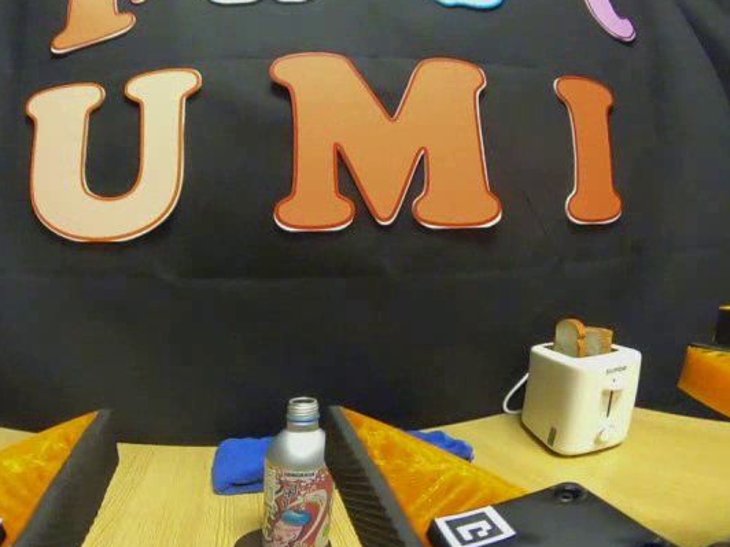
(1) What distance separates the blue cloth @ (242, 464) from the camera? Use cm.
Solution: Looks like 51.6 cm.
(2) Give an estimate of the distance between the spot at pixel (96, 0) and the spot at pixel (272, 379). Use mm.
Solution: Close to 869 mm.
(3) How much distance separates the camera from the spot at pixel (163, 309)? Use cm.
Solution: Roughly 56.9 cm from the viewpoint.
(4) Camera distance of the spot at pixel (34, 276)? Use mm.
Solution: About 524 mm from the camera.
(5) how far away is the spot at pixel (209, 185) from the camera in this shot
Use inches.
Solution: I'd estimate 22.9 in.
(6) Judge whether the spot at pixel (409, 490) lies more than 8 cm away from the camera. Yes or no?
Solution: Yes.
